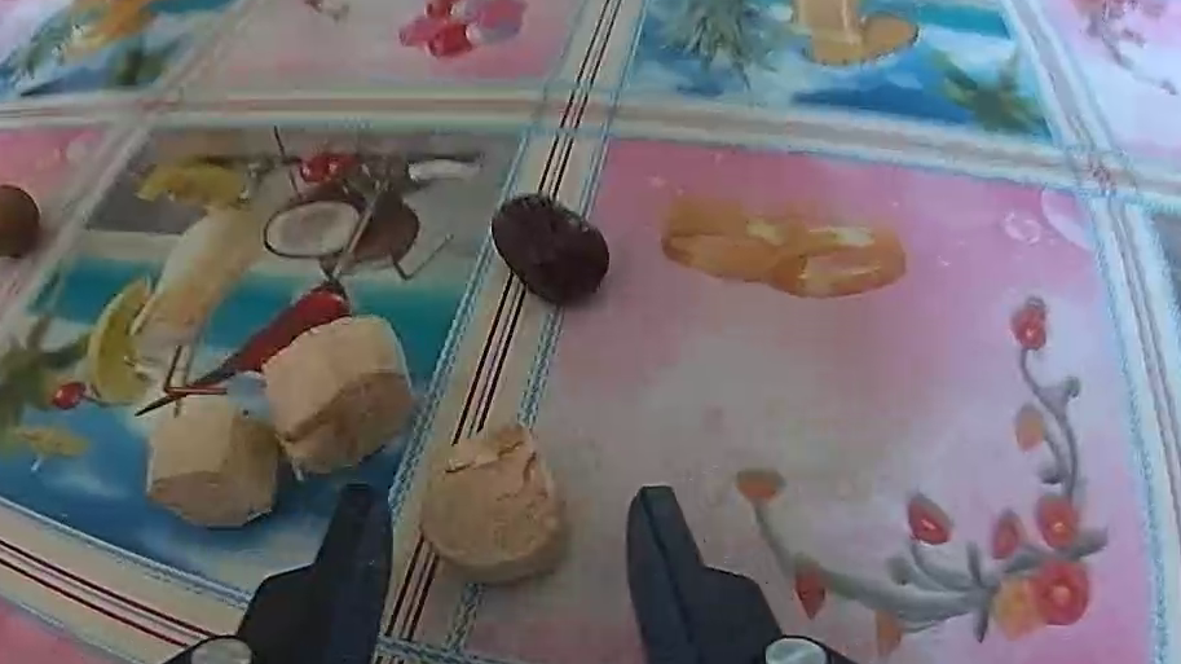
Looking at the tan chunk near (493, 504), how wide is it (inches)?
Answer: 0.8 inches
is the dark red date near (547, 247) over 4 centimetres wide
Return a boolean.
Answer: false
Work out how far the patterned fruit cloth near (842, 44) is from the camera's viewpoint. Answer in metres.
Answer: 0.213 metres
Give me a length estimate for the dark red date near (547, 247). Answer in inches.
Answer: 1.0 inches
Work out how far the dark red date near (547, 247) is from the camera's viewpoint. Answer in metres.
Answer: 0.156 metres
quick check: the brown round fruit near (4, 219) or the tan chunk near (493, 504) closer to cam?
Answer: the tan chunk
